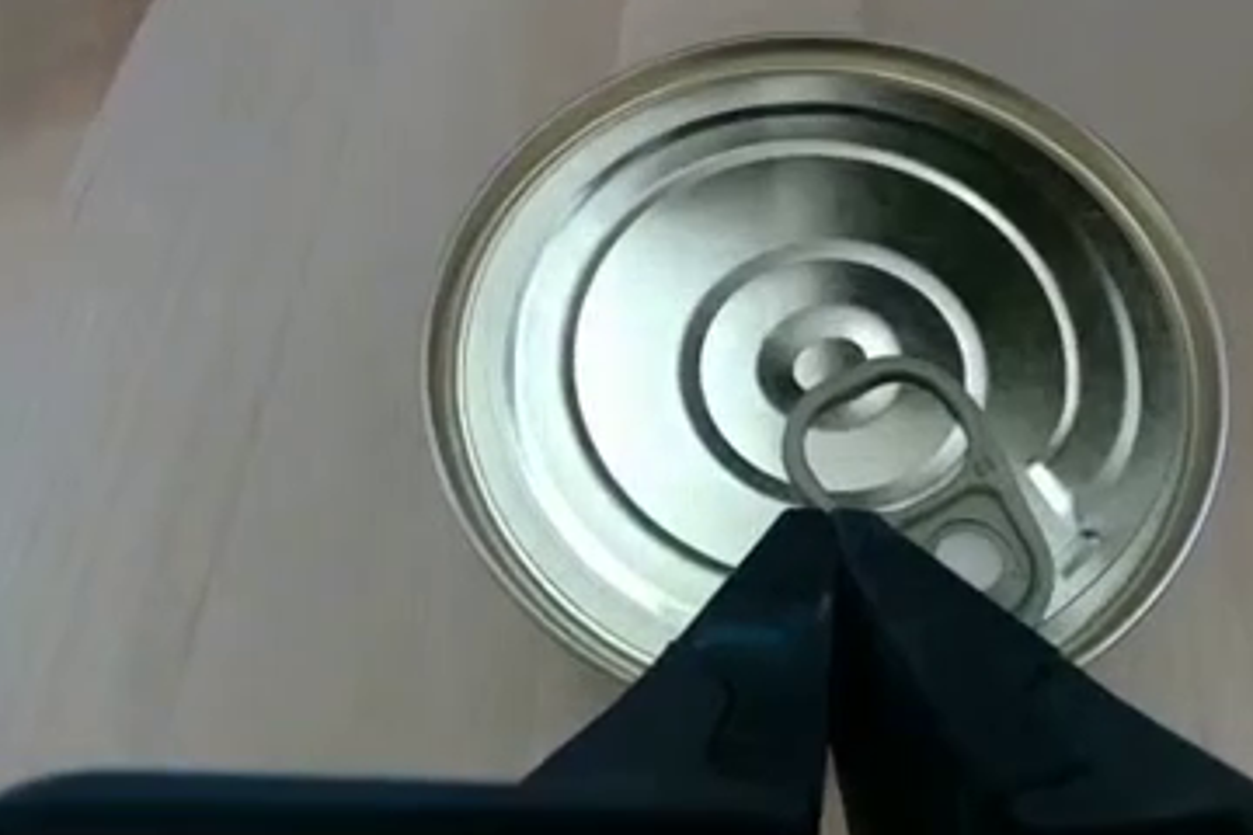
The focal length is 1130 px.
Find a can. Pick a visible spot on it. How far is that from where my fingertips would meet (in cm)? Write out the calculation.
Where the fingertips would meet: pixel (824, 568), depth ≈ 11.0 cm
Can: pixel (805, 207), depth ≈ 12.4 cm
Forward = object depth − fingertip depth = 12.4 − 11.0 = 1.4 cm
Right of the fingertips ≈ -0.1 cm
Down from the fingertips ≈ -3.7 cm
Distance = √(forward² + right² + down²) = √(1.4² + (-0.1)² + (-3.7)²) = 4.0 cm
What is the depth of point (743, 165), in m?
0.13
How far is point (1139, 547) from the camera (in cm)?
11.0
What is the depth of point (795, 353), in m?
0.12
